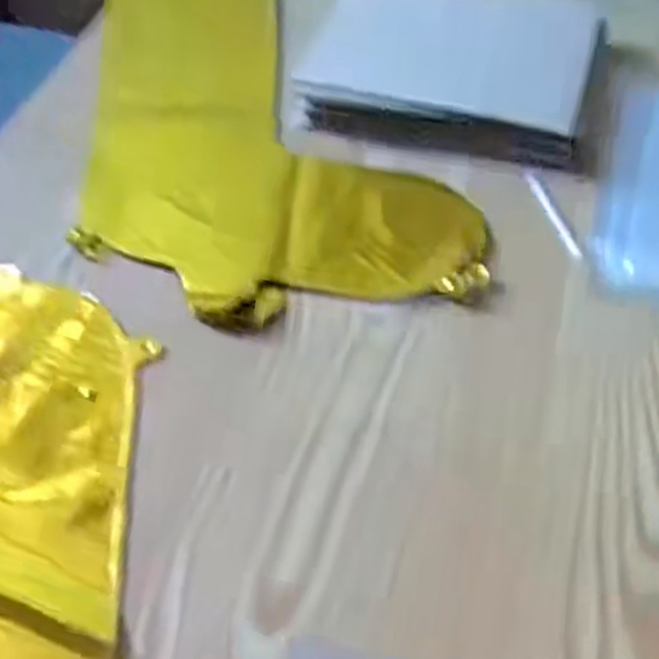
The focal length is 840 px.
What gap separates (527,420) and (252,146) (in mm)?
281

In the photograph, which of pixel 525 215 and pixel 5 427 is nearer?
pixel 5 427

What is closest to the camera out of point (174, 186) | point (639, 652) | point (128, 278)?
point (639, 652)

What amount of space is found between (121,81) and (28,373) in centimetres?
27.0

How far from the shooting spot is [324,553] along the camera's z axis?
15.28 inches

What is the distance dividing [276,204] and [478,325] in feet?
0.526

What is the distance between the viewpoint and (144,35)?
65.4 centimetres

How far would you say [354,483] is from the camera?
0.414m

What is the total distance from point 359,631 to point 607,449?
160 mm

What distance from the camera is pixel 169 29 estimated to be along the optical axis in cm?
66.5

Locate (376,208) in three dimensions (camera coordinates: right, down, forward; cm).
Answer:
(3.1, -7.9, 55.3)

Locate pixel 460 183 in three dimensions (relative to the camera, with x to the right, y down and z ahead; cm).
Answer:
(8.8, -9.8, 57.0)

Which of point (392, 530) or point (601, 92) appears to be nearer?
point (392, 530)

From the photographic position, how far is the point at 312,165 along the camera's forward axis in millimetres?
580

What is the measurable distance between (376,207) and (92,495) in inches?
10.41

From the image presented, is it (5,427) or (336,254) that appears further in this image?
(336,254)

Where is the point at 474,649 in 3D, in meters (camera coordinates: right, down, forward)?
(0.063, 0.139, 0.359)

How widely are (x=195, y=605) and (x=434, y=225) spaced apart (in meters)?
0.288

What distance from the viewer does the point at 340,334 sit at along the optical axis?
0.475 m

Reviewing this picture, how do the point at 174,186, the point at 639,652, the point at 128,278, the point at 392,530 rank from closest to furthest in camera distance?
1. the point at 639,652
2. the point at 392,530
3. the point at 128,278
4. the point at 174,186

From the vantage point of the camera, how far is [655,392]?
45.2 cm

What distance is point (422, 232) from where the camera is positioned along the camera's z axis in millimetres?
539

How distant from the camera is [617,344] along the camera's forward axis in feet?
1.548
